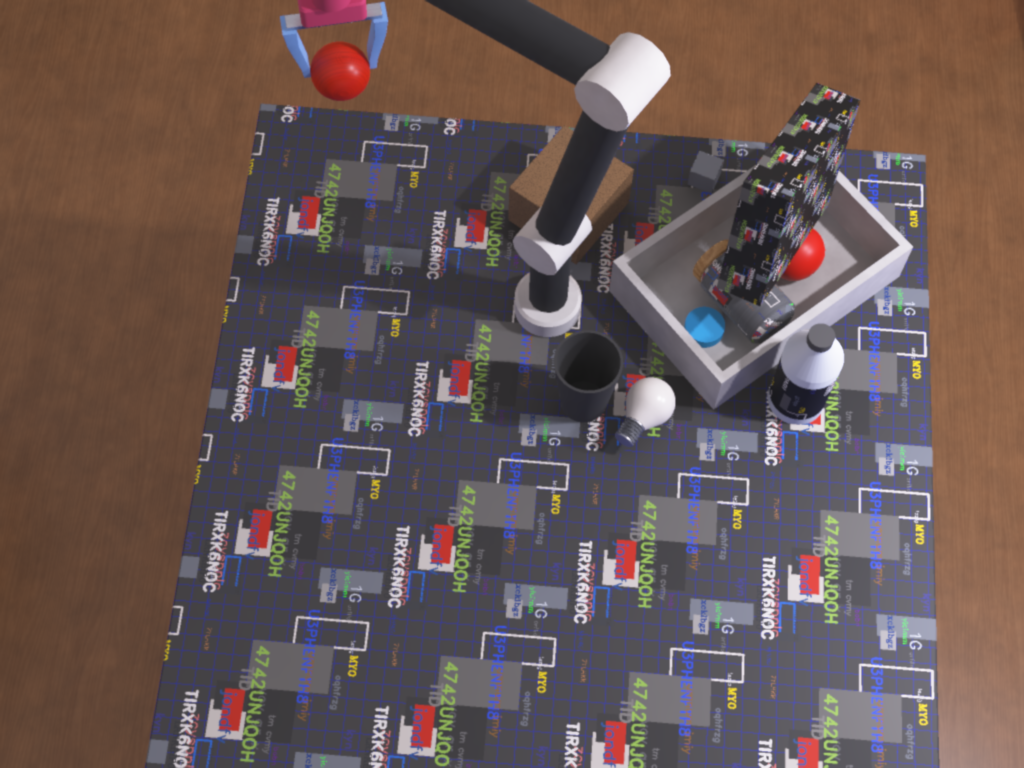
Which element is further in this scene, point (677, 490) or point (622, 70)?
point (677, 490)

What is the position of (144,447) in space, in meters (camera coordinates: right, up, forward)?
(-0.628, -0.109, 2.864)

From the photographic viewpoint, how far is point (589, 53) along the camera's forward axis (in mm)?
1536

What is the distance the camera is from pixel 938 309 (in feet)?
9.821

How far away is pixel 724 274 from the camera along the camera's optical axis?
191.5 centimetres

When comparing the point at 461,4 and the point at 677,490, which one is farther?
the point at 677,490

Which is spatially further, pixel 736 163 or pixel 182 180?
pixel 182 180

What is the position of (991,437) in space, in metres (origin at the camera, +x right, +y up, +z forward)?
(0.827, -0.092, 2.891)

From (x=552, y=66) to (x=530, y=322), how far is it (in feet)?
1.644

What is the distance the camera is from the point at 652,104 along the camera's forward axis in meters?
3.168

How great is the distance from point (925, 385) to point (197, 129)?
5.346ft

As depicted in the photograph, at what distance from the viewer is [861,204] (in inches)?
79.93

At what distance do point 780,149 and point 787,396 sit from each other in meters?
0.286

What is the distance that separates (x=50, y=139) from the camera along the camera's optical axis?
3.119 m

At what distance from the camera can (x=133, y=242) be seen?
303.0 centimetres

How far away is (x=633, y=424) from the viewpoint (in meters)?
1.944

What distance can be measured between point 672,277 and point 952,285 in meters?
1.119
